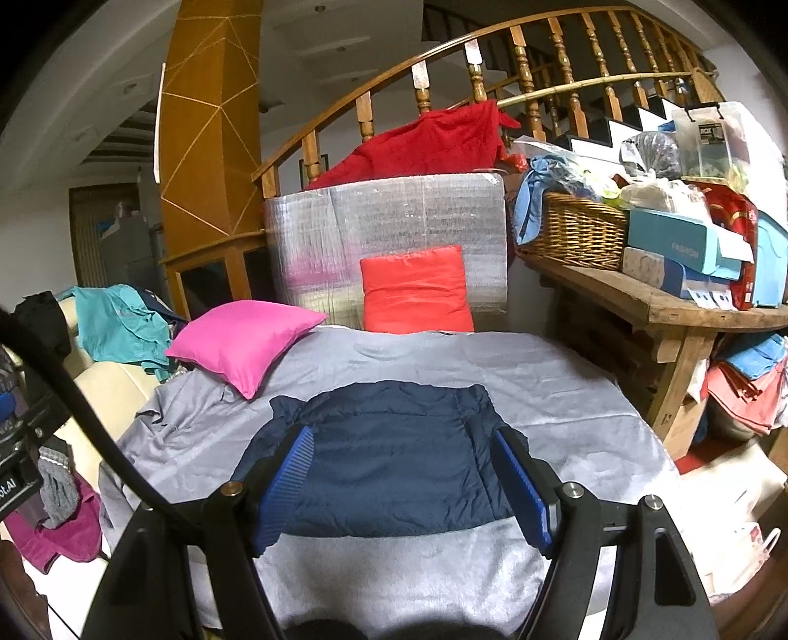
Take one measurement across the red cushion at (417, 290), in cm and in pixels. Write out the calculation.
Actual size ≈ 39.1 cm
Edge pixels: (364, 294), (466, 288)
Apparent size = √((466 − 364)² + (294 − 288)²) = 102 px
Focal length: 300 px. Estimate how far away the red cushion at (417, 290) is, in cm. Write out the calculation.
Distance = focal length × actual size ÷ apparent size = 300 × 39.1 ÷ 102 = 115.0 cm
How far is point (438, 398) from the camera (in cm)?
56.6
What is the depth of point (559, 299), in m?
1.20
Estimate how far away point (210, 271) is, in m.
1.06
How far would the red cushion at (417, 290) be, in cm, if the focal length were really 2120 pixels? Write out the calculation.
Distance = focal length × actual size ÷ apparent size = 2120 × 39.1 ÷ 102 = 812.7 cm
